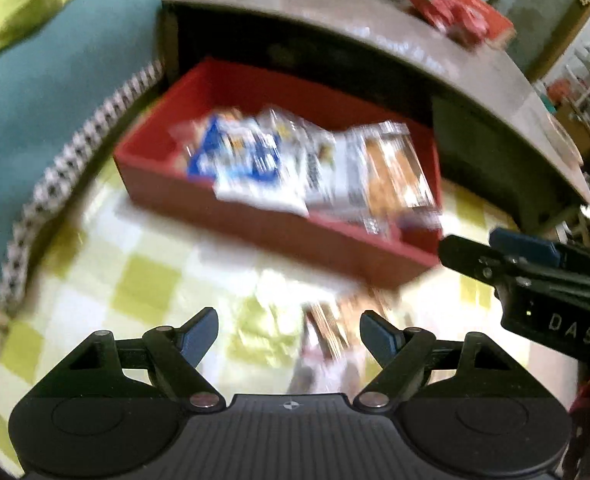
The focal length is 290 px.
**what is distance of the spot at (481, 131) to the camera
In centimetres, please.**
27.1

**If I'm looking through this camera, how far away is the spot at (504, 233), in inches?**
6.5

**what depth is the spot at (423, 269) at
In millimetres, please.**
218

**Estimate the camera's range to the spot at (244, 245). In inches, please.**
10.4

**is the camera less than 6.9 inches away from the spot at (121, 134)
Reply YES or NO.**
NO

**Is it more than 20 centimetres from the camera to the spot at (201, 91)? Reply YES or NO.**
YES

